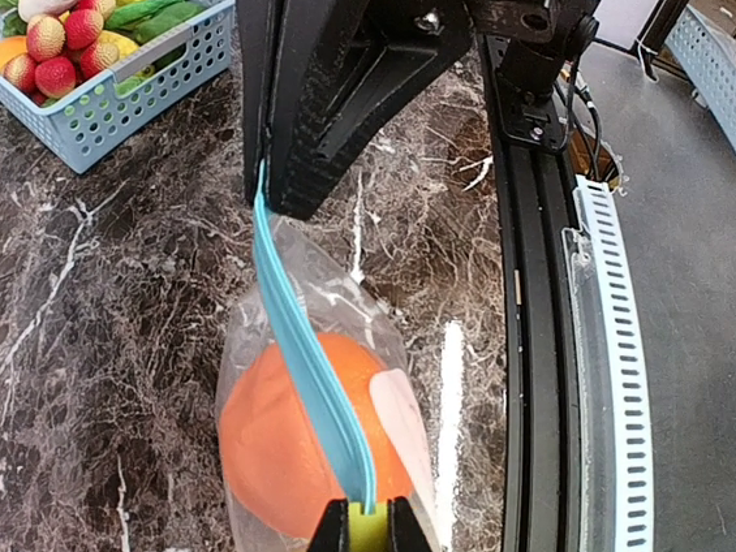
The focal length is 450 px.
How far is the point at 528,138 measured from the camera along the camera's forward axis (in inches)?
15.77

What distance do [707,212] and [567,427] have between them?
1.112ft

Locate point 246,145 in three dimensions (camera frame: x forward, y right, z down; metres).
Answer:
(0.099, -0.028, -0.031)

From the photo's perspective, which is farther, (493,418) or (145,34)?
(145,34)

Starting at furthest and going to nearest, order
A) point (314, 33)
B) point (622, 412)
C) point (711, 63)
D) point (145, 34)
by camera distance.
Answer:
point (711, 63), point (145, 34), point (622, 412), point (314, 33)

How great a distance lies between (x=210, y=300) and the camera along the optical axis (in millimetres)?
289

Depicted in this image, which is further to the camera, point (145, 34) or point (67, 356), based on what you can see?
point (145, 34)

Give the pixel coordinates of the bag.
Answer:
(298,271)

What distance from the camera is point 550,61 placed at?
1.264 ft

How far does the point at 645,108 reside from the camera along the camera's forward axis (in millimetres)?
488

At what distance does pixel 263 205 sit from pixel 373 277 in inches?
8.42

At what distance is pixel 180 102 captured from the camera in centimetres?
37.7

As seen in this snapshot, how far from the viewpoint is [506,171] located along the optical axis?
0.392 meters

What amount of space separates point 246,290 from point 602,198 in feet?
1.089

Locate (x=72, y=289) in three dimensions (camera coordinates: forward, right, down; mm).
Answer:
(276, -214, 10)

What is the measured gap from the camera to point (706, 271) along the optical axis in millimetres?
368

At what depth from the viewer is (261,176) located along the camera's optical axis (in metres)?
0.100

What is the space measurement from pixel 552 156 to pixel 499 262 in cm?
15.2
